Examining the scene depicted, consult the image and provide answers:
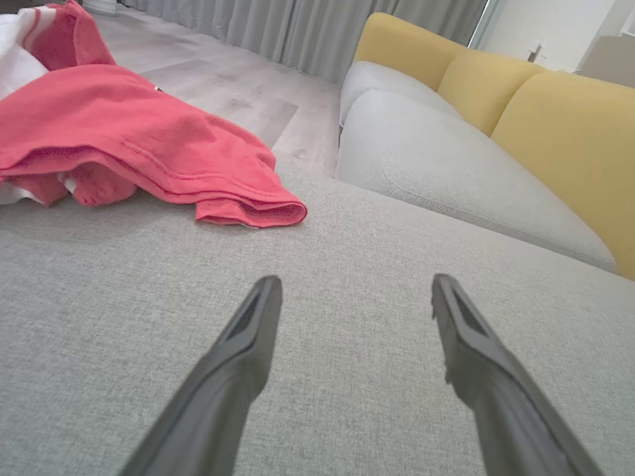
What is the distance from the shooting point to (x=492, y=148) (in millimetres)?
1178

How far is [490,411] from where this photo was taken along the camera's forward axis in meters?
0.07

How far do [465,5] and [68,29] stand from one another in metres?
3.76

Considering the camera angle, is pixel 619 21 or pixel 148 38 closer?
pixel 619 21

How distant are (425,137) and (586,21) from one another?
4.819 feet

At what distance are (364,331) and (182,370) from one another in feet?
0.35

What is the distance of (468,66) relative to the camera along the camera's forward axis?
2173mm

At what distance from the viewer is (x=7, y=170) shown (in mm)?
230

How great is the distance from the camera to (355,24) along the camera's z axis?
3.36m

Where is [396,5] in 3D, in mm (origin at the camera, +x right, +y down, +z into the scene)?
(690, -2016, 3265)

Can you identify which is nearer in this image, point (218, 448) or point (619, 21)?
point (218, 448)

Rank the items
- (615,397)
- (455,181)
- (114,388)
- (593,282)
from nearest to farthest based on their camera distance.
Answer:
1. (114,388)
2. (615,397)
3. (593,282)
4. (455,181)

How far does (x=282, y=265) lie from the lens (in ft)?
0.88

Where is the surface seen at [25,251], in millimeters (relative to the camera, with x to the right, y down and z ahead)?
(-161, 8, 219)

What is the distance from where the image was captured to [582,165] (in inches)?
37.90

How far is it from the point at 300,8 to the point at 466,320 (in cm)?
383.2

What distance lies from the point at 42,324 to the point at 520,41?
9.352 ft

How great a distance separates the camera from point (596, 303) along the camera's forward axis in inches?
14.30

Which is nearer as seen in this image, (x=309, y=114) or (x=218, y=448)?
(x=218, y=448)

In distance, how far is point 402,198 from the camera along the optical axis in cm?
65.4

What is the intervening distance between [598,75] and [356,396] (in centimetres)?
188.2

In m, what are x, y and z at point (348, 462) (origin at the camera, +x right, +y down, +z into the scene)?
(0.014, 0.105, 0.169)

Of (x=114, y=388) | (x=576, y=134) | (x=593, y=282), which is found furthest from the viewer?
(x=576, y=134)
